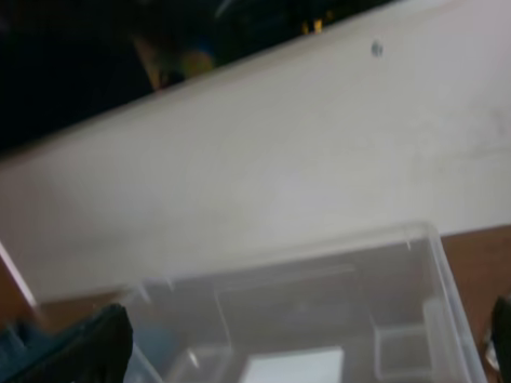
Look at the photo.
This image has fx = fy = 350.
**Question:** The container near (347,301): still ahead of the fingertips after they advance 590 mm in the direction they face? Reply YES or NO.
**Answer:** NO

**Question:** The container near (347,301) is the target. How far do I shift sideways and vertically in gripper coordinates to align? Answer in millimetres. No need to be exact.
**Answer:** 58 mm right, 218 mm down

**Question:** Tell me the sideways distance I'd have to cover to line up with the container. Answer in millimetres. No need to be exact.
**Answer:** 58 mm right

